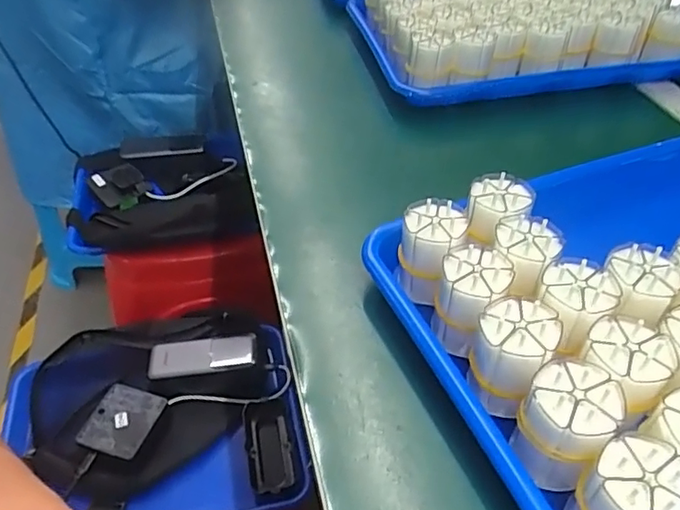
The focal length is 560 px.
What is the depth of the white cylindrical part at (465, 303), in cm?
31.2
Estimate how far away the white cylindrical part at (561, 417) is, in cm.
26.0
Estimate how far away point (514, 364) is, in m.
0.27
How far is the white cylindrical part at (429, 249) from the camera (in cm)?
34.4
